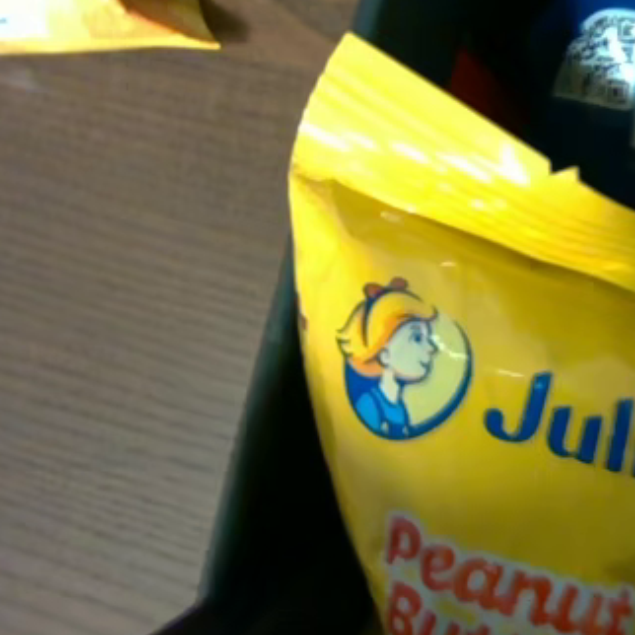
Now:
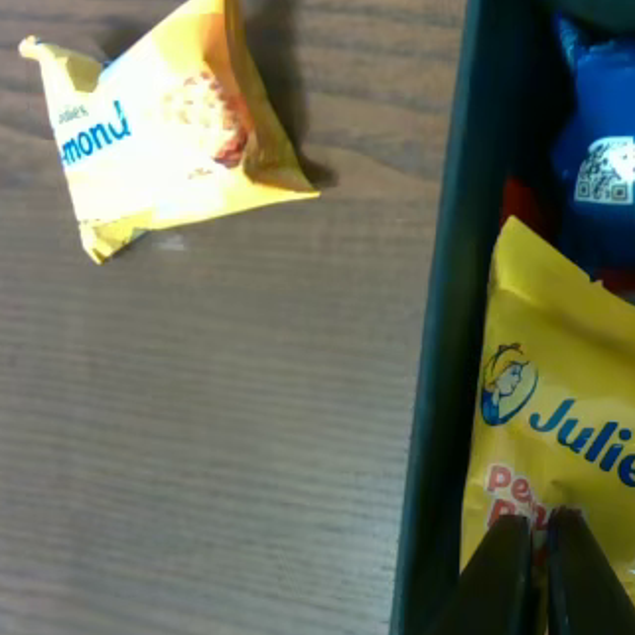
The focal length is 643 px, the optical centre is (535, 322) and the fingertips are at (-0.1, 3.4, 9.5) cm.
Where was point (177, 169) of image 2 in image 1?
out of view
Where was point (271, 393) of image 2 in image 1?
[131, 290]
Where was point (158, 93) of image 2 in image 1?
out of view
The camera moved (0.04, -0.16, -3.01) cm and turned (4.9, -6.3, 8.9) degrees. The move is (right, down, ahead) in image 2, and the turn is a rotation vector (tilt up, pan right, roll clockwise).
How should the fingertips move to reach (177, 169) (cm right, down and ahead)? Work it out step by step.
Same point in image 1: out of view, so can't triangulate
Estimated depth ≈ 16.8 cm
Right of the camera ≈ -9.5 cm
Down from the camera ≈ -4.1 cm
Offset = (right, down, depth) - fingertips = (-9.5, -4.1, 16.8) - (-0.1, 3.4, 9.5) = (-9.4, -7.5, 7.3) cm
Would closing now pinch that exact spot? no
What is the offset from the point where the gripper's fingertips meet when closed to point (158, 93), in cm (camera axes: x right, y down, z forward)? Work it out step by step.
Same point in image 1: out of view, so can't triangulate
Estimated depth ≈ 16.2 cm
Right of the camera = (x - centre x) * depth / focal length = (158 - 535) * 16.2 / 643 = -9.5 cm
Down from the camera = (y - centre y) * depth / focal length = (93 - 322) * 16.2 / 643 = -5.8 cm
Offset = (right, down, depth) - fingertips = (-9.5, -5.8, 16.2) - (-0.1, 3.4, 9.5) = (-9.4, -9.2, 6.7) cm
Would closing now pinch that exact spot? no
